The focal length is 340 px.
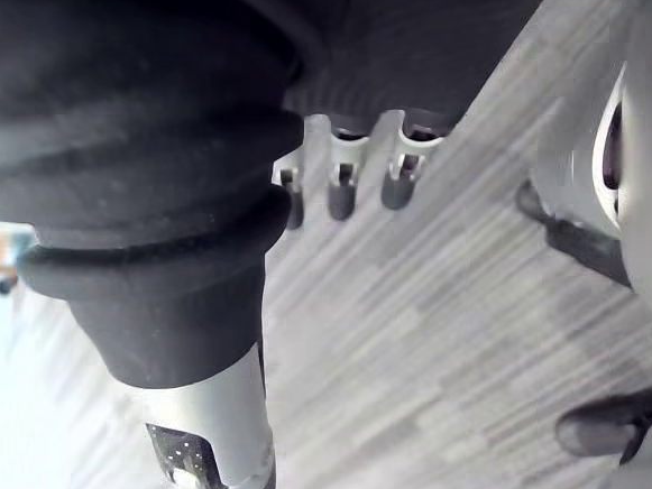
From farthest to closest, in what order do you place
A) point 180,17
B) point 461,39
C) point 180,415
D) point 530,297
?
point 530,297, point 461,39, point 180,415, point 180,17

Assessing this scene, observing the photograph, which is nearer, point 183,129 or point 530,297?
point 183,129

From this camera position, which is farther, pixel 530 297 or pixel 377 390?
pixel 377 390

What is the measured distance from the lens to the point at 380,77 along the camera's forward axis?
71 mm

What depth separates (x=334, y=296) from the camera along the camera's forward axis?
28.26 inches

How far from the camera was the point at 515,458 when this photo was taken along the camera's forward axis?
0.563 metres

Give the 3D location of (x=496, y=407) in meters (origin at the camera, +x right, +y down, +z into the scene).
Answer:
(0.287, 0.275, 0.576)

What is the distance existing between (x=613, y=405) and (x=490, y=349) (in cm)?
17.4

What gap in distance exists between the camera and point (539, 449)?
551 mm

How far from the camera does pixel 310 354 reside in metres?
0.746

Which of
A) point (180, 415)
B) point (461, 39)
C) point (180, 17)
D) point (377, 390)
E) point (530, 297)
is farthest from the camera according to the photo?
point (377, 390)

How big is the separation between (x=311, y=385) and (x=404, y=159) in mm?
708

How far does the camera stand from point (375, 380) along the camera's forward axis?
673 mm

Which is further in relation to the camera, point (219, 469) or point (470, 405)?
point (470, 405)

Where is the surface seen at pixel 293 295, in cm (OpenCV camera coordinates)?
(-7.4, 11.6, 76.8)

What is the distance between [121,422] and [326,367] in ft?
2.691

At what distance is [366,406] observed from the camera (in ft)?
2.247

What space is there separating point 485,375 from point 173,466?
0.626m

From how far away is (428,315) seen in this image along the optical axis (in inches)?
24.76

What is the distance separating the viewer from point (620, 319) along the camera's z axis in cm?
51.1

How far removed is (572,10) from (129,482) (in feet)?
5.263

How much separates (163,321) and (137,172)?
0.085ft

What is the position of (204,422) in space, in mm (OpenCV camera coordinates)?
(-24, 35, 66)
